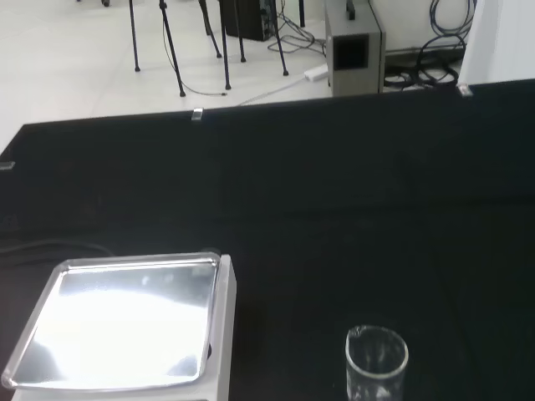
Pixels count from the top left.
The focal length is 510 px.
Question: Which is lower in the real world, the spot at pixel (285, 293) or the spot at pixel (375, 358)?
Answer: The spot at pixel (285, 293).

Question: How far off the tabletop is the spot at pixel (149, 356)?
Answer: 0.068 m.

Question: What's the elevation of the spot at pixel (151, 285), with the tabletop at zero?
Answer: 0.068 m.

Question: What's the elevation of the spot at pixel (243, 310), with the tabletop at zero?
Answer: 0.000 m.

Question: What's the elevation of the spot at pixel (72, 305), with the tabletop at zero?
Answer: 0.069 m.

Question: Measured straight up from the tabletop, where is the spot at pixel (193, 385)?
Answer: 0.057 m.

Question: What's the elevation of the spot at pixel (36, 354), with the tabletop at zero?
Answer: 0.070 m.

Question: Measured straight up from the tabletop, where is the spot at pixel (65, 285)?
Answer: 0.068 m.

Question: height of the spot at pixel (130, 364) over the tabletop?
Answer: 0.069 m.

